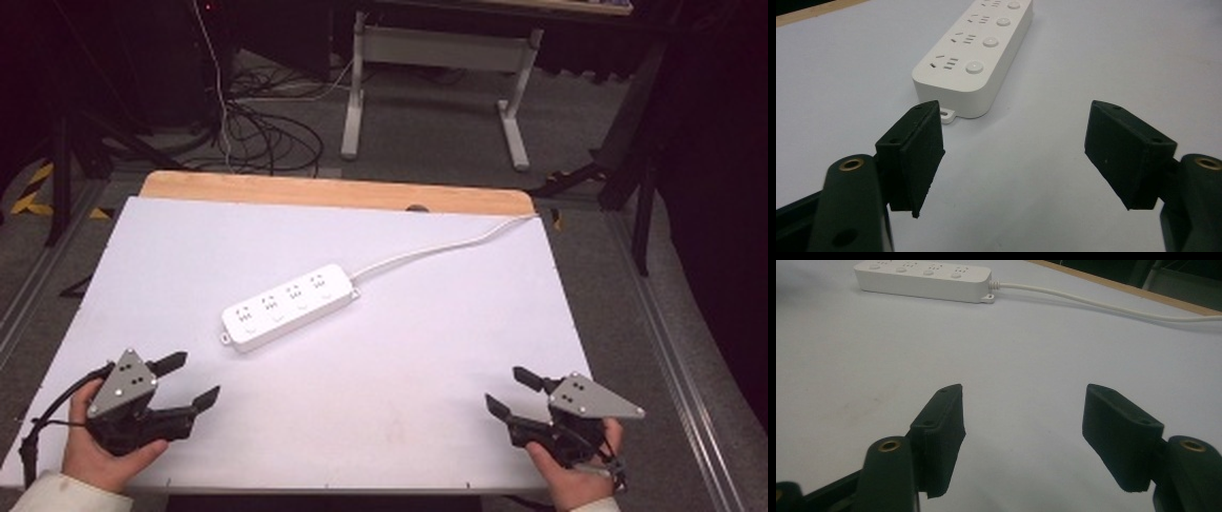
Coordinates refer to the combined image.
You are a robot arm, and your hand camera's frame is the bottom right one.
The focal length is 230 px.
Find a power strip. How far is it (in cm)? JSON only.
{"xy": [923, 280], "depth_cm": 33.0}
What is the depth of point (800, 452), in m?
0.161
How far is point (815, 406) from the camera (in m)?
0.191
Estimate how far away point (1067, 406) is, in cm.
20.5
